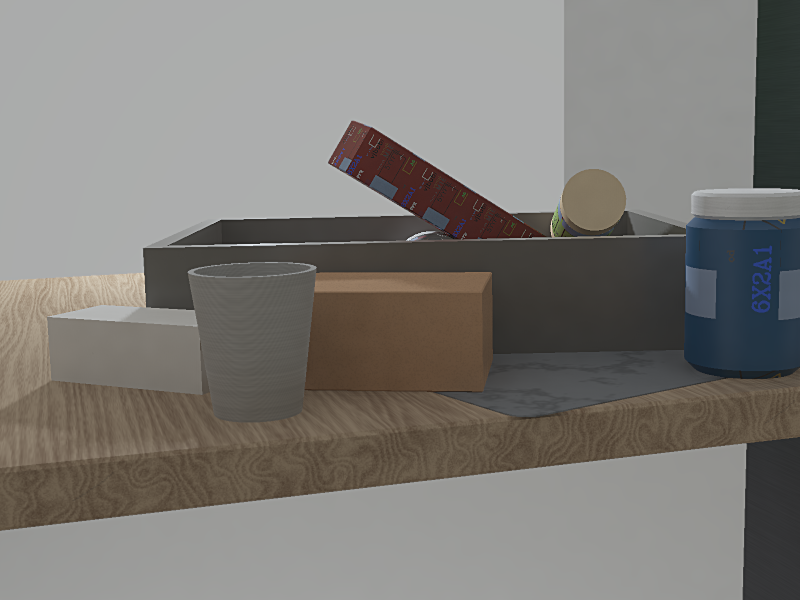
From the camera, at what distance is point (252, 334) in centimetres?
55.0

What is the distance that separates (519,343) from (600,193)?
6.35 inches

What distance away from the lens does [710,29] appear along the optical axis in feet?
15.948

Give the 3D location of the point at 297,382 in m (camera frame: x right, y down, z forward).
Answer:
(-0.053, 0.043, 0.571)

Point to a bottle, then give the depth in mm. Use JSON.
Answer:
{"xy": [589, 205], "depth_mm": 817}

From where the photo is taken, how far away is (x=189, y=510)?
2828 millimetres

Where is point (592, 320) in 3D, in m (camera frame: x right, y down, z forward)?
(0.126, 0.013, 0.719)

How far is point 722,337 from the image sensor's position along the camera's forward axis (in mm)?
630

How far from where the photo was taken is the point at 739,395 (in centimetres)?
60.3

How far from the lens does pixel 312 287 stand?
57.0 centimetres

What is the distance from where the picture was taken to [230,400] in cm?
56.2

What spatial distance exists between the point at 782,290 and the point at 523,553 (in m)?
1.957

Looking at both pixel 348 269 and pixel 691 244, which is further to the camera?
pixel 348 269

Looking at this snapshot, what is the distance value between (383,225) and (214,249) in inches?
10.61

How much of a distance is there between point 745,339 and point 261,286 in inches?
10.98

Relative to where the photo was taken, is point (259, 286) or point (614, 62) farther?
point (614, 62)

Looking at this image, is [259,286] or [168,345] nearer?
[259,286]

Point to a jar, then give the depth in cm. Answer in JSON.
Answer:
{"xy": [743, 283], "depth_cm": 62.1}

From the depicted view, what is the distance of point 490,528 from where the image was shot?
265.2 centimetres
